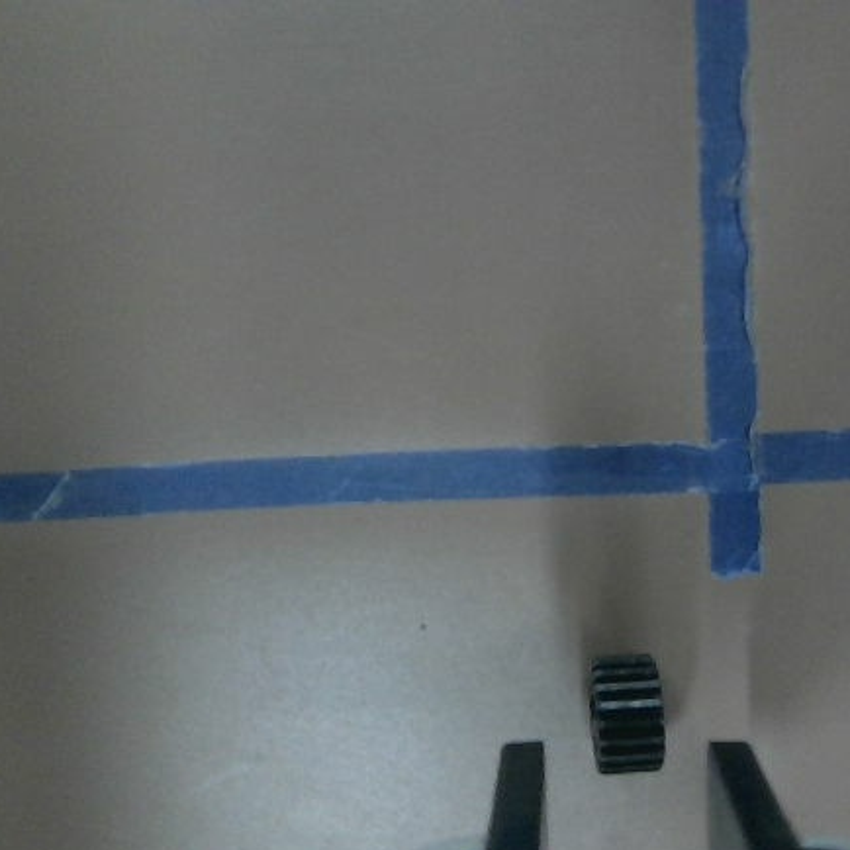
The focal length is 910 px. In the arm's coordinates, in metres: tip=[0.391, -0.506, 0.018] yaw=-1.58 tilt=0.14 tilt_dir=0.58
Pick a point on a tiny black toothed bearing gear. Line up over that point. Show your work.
Tiny black toothed bearing gear: pixel (629, 709)
Spot straight below the gripper: (625, 779)
Error right in the image ≈ 0.001 m
Error up in the image ≈ 0.014 m
Image right, in the arm's axes = (cos(yaw), sin(yaw)) = (cos(-1.58), sin(-1.58)) = (-0.009, -1.000)
Image up, in the arm's axes = (-sin(yaw), cos(yaw)) = (1.000, -0.009)
Move = error right × image right + error up × image up = 0.001 × (-0.009, -1.000) + 0.014 × (1.000, -0.009) = (0.014, -0.001) m
New position = tip + move = (0.391, -0.506) + (0.014, -0.001) = (0.405, -0.507) m
Length of the move = √(0.014² + (-0.001)²) = 0.014 m
Already lined up (within 0.02 m)? 0.014 < 0.02, so yes
